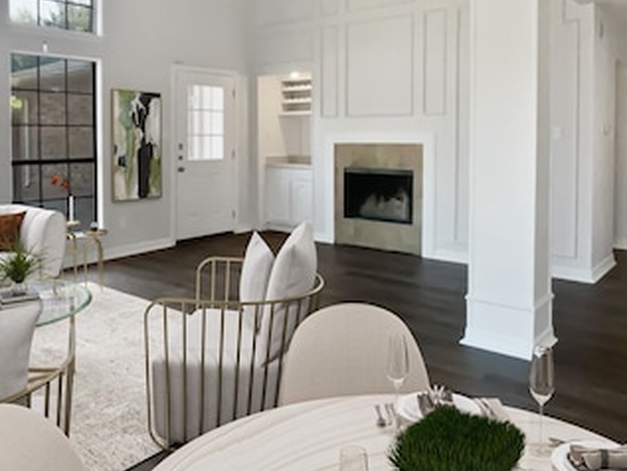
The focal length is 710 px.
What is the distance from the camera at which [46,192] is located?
7265mm

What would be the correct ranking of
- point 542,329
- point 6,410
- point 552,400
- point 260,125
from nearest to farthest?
point 6,410 → point 552,400 → point 542,329 → point 260,125

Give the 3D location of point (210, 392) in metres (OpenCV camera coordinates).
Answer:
(-0.44, 0.67, 2.96)

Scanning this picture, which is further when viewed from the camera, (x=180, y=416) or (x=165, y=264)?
(x=165, y=264)

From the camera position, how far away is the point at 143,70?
26.5 ft

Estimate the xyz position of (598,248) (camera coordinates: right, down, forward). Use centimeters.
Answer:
(271, 13, 678)

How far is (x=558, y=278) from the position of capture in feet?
22.0

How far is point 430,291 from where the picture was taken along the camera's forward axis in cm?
622

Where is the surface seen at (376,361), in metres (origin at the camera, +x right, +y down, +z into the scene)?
(0.18, 0.37, 2.03)

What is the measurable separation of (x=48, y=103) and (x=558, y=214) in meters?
5.17

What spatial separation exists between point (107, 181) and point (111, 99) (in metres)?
0.87

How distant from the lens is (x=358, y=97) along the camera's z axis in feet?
28.0

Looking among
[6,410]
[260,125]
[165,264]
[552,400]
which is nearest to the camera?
[6,410]

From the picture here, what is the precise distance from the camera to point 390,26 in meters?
8.20

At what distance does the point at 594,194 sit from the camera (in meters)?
6.65

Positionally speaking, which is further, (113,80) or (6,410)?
(113,80)

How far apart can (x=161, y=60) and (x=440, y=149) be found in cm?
335

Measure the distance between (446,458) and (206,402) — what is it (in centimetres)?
197

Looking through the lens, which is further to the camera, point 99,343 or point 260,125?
point 260,125

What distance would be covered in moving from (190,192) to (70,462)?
760 centimetres

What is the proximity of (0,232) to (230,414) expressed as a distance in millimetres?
3640

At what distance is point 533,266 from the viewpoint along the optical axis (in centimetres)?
437

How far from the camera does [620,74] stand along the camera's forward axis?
7.73 meters
